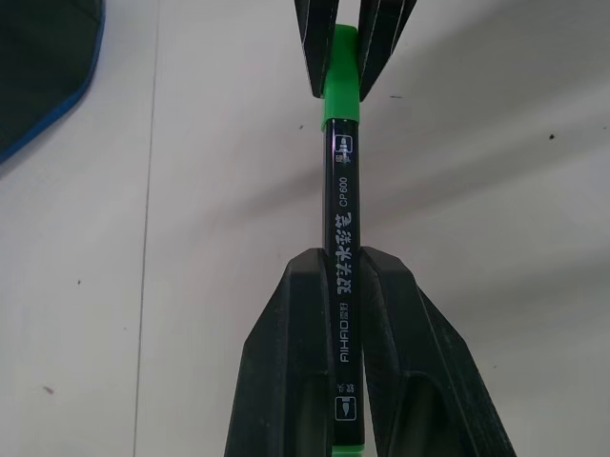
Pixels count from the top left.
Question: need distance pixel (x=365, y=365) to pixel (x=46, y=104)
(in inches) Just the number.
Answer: 17.0

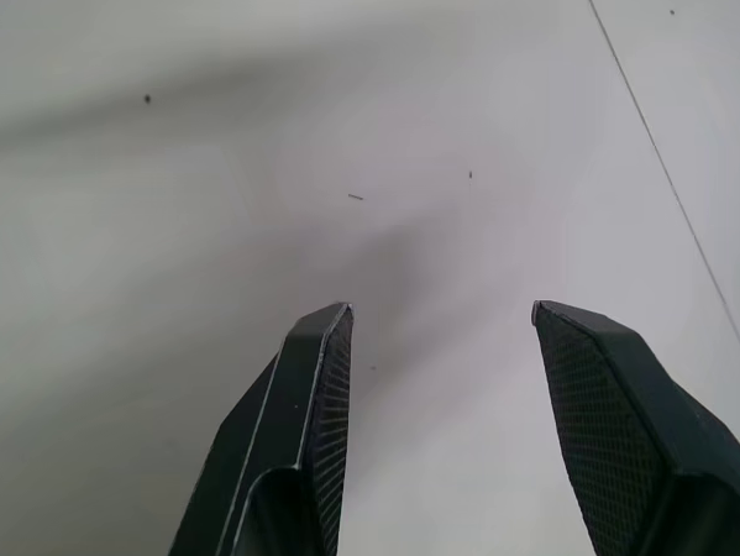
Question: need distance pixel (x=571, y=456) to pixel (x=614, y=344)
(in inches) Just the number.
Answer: 1.0

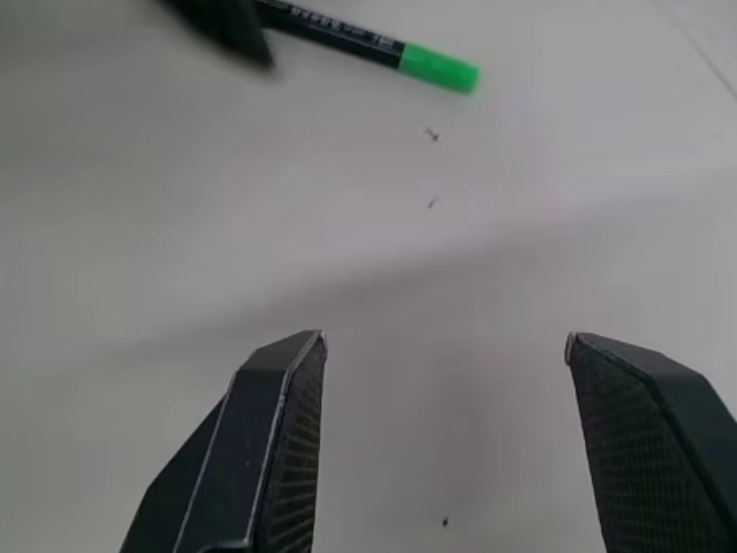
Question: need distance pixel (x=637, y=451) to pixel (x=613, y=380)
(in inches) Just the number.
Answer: 0.4

